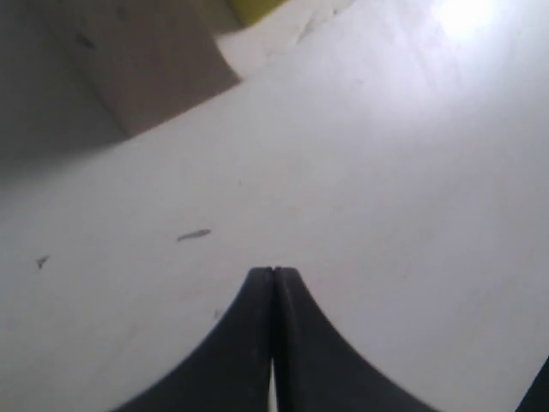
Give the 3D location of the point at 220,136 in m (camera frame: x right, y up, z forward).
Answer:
(-0.022, 0.020, 0.173)

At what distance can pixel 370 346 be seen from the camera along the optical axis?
0.214m

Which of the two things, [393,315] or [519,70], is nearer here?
[393,315]

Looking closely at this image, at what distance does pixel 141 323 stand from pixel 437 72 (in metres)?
0.216

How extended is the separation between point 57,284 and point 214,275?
0.055 m

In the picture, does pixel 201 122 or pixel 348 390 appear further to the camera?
pixel 201 122

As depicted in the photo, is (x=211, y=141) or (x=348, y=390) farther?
(x=211, y=141)

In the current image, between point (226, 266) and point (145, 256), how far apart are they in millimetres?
34

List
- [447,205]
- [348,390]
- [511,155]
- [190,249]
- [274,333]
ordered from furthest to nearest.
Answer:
1. [511,155]
2. [447,205]
3. [190,249]
4. [274,333]
5. [348,390]

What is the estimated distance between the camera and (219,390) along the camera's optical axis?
6.3 centimetres

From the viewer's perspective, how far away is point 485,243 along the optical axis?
27.8 centimetres

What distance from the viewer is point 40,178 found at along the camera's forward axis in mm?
137

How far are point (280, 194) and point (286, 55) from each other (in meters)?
0.064

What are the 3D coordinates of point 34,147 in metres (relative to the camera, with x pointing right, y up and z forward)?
(-0.076, 0.013, 0.136)

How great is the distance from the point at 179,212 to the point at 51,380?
0.067 metres

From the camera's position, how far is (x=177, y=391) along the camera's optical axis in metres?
0.062

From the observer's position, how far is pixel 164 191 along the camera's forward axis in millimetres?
159

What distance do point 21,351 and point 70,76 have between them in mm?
89

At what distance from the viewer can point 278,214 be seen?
0.188 meters

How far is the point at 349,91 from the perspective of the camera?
0.709ft

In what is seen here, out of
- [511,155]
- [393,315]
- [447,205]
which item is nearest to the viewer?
[393,315]

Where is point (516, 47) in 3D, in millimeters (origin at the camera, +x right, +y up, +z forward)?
(179, 102, 313)

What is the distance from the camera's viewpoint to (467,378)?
0.846ft
